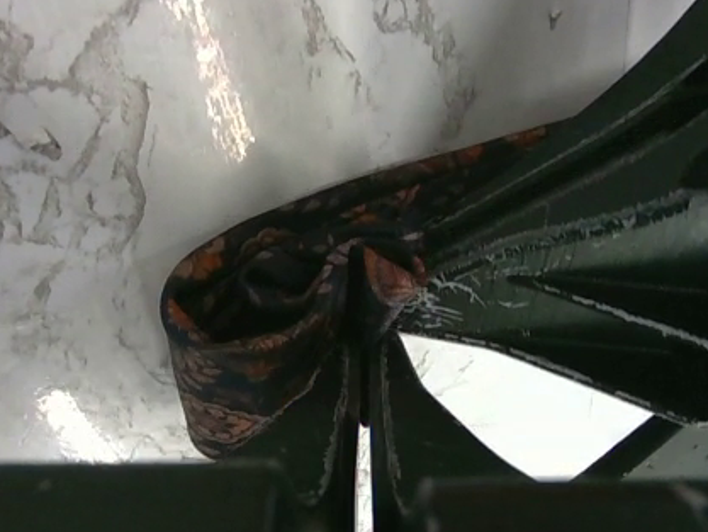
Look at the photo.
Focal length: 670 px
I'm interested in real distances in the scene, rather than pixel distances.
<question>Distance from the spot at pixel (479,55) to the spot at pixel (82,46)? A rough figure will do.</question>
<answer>0.09 meters</answer>
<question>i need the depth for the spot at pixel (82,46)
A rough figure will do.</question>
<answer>0.11 meters</answer>
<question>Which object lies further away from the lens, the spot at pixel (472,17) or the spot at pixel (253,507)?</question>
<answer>The spot at pixel (472,17)</answer>
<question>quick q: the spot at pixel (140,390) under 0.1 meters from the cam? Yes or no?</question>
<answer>No</answer>
